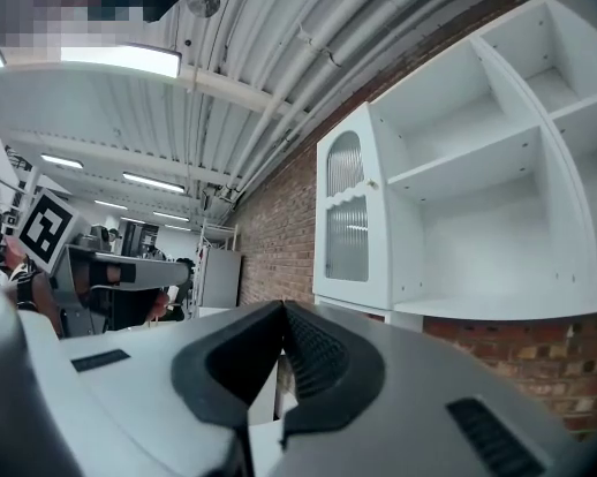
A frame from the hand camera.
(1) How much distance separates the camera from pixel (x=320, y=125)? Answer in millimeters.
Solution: Close to 1272 millimeters.
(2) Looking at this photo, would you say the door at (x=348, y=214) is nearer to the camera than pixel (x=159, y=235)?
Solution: Yes
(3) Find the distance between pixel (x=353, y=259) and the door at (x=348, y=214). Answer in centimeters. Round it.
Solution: My estimate is 14 centimeters.
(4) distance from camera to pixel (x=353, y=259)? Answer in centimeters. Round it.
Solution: Depth: 50 centimeters.
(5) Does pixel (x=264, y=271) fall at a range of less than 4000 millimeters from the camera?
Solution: Yes
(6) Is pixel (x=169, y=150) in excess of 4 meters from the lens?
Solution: No
